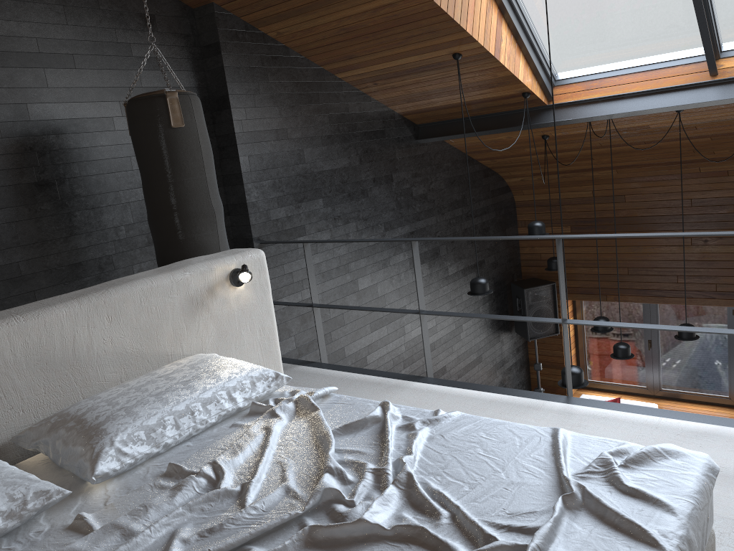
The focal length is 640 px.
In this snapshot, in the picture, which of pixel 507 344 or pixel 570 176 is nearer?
pixel 570 176

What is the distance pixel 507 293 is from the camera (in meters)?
8.25

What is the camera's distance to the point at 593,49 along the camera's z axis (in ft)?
17.3

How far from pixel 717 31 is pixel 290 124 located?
328cm

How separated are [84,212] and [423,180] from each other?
3.62 metres

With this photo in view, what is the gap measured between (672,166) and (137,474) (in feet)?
21.8

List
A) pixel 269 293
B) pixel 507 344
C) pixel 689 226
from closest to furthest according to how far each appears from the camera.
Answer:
pixel 269 293 → pixel 689 226 → pixel 507 344

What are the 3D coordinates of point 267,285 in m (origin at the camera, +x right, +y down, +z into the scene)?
(-0.48, 0.06, 3.05)

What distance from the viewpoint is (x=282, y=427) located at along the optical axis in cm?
213

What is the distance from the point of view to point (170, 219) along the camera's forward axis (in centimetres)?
354

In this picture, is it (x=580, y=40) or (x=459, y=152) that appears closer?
(x=580, y=40)

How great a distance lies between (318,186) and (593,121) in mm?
2688

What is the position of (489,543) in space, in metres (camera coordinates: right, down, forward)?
(0.27, 0.58, 1.38)

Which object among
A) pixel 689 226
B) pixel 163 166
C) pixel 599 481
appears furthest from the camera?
pixel 689 226

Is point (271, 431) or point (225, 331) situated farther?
point (225, 331)

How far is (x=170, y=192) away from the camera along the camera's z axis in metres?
3.51

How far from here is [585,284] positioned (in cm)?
810

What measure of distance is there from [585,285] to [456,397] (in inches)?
195

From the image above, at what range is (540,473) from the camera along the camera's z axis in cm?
165

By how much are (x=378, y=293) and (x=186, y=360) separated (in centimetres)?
364

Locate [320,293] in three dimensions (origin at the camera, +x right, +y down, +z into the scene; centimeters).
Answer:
(-39, 17, 537)

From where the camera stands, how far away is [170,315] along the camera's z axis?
2.63 meters

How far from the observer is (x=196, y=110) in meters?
3.55
